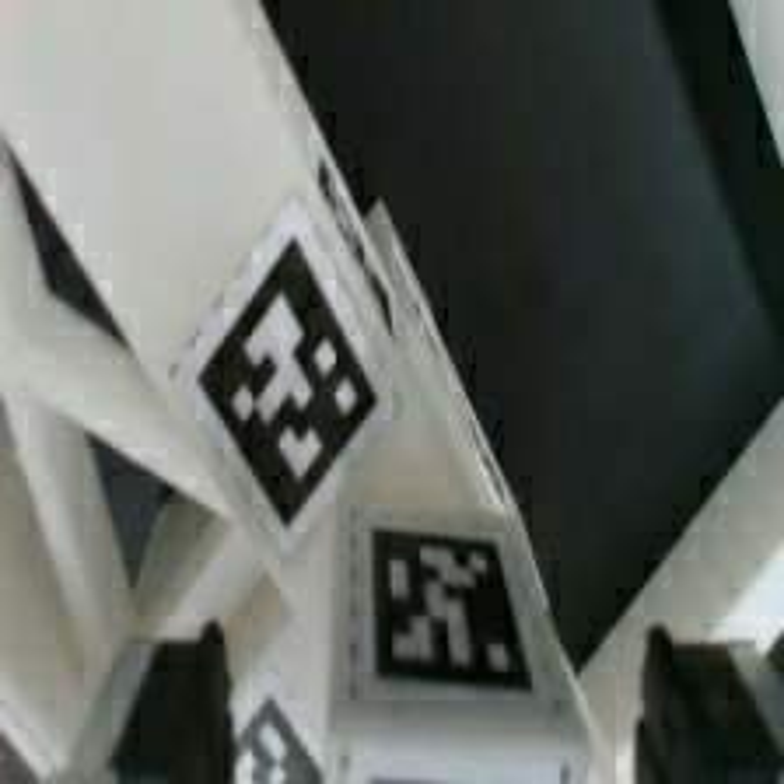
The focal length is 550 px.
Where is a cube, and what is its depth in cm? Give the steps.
Position in the image: (449, 666)
Edges: (334, 647), (558, 647)
Size in pixels = 558 - 334 = 224 px
True size ≈ 2.7 cm
Depth = focal length * true size / size in pixels = 550 * 2.7 / 224 = 6.6 cm
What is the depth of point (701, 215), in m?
0.195
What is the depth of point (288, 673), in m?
0.102
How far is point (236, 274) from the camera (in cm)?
8.5
